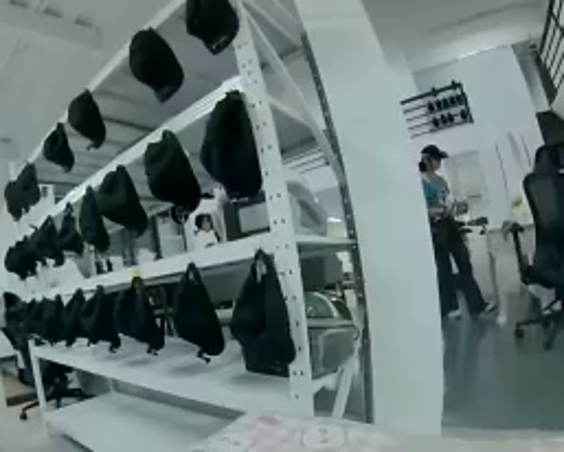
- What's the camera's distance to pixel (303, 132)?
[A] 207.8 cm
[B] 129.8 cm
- B
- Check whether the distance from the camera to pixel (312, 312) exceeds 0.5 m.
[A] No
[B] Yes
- B
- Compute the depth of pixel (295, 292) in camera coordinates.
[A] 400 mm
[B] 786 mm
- B
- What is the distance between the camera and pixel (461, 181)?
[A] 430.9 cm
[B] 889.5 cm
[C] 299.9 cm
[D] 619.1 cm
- D
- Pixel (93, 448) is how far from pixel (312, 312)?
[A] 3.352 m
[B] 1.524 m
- B
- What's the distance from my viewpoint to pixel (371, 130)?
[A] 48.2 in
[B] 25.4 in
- A
